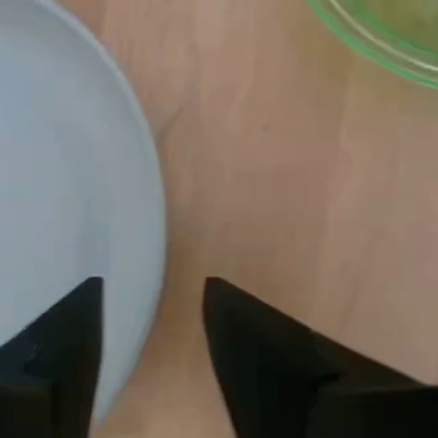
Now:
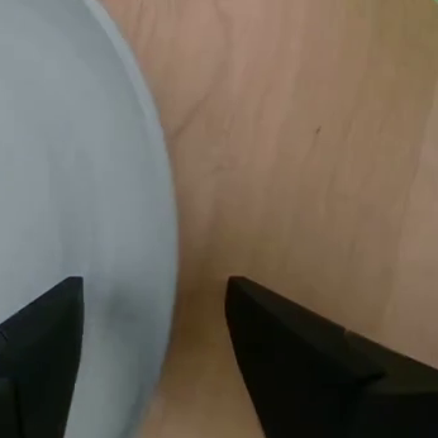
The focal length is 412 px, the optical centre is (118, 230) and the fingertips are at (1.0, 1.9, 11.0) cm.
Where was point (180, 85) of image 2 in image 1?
[163, 100]
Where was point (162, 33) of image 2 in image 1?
[149, 61]
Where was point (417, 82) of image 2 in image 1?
[332, 91]
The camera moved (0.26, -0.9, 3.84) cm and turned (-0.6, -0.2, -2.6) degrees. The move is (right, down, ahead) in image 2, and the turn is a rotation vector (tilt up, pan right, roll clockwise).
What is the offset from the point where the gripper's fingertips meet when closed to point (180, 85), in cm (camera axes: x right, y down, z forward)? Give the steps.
Match in image 1: (163, 100)
Lens distortion: small
With the camera's turn undone = (163, 100) rotated by (0.6, 0.2, 2.6) degrees = (171, 97)
Parallax in y = 97 - 85 = 12 px
Pixels from centre = 97 - 230 = -133 px
Depth = (focal length × move down - pixels from centre × move ahead) / parallax = (412 × (-0.9) - (-133) × 3.84) / 12 = (-370.8 - (-510.72)) / 12 = 139.92 / 12 = 11.7 cm
Right of the camera = (x - centre x) × depth / focal length = (180 - 118) × 11.7 / 412 = 1.8 cm
Down from the camera = (y - centre y) × depth / focal length = (85 - 230) × 11.7 / 412 = -4.1 cm
Offset = (right, down, depth) - fingertips = (1.8, -4.1, 11.7) - (1.0, 1.9, 11.0) = (0.8, -6.0, 0.7) cm
Would the fingertips close on that exact spot? no
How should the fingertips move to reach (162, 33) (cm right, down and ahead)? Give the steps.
Match in image 1: (149, 61)
Lens distortion: small
With the camera's turn undone = (149, 61) rotated by (0.6, 0.2, 2.6) degrees = (158, 58)
Parallax in y = 58 - 33 = 25 px
Pixels from centre = 58 - 230 = -172 px
Depth = (focal length × move down - pixels from centre × move ahead) / parallax = (412 × (-0.9) - (-172) × 3.84) / 25 = (-370.8 - (-660.48)) / 25 = 289.68 / 25 = 11.6 cm
Right of the camera = (x - centre x) × depth / focal length = (162 - 118) × 11.6 / 412 = 1.2 cm
Down from the camera = (y - centre y) × depth / focal length = (33 - 230) × 11.6 / 412 = -5.5 cm
Offset = (right, down, depth) - fingertips = (1.2, -5.5, 11.6) - (1.0, 1.9, 11.0) = (0.2, -7.4, 0.6) cm
Would the fingertips close on that exact spot? no
